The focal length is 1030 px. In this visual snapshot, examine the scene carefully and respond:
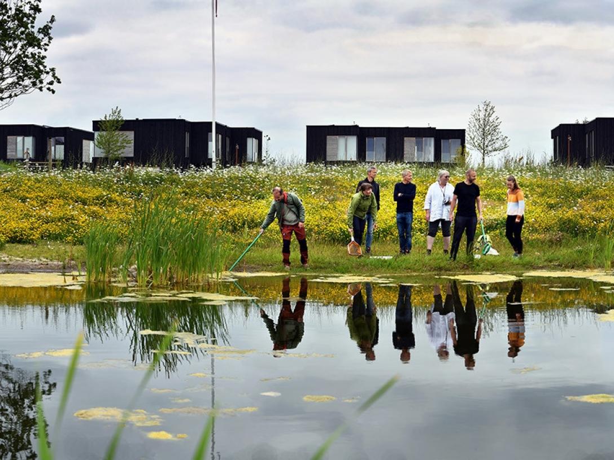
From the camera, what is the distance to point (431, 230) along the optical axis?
733 inches

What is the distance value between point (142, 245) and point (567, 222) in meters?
12.5

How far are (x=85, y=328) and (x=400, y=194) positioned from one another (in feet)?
31.3

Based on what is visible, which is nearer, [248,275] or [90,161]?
[248,275]

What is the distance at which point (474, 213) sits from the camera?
17373 mm

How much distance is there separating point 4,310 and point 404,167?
24.8 metres

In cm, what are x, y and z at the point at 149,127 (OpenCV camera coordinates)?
(-919, -600, 6069)

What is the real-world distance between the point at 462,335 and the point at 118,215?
1541 centimetres

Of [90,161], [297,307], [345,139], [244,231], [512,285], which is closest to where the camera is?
[297,307]

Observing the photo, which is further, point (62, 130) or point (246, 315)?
point (62, 130)

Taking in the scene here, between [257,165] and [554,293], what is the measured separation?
2423cm

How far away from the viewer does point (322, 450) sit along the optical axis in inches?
100

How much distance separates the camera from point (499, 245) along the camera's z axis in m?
21.8

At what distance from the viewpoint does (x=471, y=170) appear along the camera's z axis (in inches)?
662

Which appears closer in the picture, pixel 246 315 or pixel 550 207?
pixel 246 315

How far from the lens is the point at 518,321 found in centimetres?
1047

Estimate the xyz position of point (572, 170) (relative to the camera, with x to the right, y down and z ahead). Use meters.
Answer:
(8.68, -1.94, 33.15)

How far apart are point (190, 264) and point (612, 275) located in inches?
276

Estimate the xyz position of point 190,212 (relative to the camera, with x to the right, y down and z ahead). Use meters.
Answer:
(-1.81, -0.27, 16.12)

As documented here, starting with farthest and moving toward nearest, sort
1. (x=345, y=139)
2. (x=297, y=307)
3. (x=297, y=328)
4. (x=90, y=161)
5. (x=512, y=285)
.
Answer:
(x=90, y=161), (x=345, y=139), (x=512, y=285), (x=297, y=307), (x=297, y=328)

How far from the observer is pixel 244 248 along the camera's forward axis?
2011cm

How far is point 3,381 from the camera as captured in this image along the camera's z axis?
716 centimetres

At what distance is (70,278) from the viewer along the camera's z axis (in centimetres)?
1552
